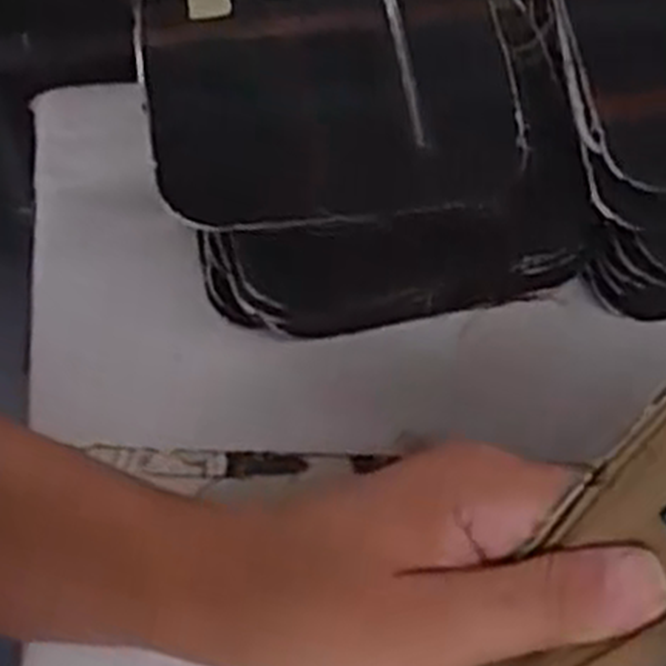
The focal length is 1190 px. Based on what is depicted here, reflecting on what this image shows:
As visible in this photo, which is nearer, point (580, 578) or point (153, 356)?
point (580, 578)

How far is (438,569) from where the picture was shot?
31.5 centimetres

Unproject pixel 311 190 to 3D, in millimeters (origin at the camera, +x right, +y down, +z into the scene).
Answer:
(-7, -48, 401)

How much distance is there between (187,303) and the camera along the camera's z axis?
47.2 cm

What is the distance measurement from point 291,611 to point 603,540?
0.083 m

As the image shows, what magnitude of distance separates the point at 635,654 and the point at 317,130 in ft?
0.682

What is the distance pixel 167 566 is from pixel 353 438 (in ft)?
0.366

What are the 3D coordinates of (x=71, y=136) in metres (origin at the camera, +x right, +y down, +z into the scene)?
(-0.114, -0.086, 0.521)

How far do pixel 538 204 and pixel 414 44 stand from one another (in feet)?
0.264

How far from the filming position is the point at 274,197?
400 mm

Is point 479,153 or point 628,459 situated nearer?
point 628,459

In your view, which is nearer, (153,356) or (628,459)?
(628,459)

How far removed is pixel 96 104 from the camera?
53.3cm

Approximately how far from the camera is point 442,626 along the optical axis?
310 mm

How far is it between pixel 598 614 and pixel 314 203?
0.167 meters

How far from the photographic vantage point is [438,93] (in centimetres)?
42.8

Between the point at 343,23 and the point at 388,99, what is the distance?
3.6 centimetres

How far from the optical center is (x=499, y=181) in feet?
1.333

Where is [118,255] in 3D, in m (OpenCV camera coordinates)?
(-0.086, -0.031, 0.484)

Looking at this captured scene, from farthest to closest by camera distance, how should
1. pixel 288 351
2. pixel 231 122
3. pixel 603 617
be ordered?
pixel 288 351 → pixel 231 122 → pixel 603 617

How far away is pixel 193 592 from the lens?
1.073 ft

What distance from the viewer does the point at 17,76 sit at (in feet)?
5.714

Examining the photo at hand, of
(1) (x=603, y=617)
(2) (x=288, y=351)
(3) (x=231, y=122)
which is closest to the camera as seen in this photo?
(1) (x=603, y=617)
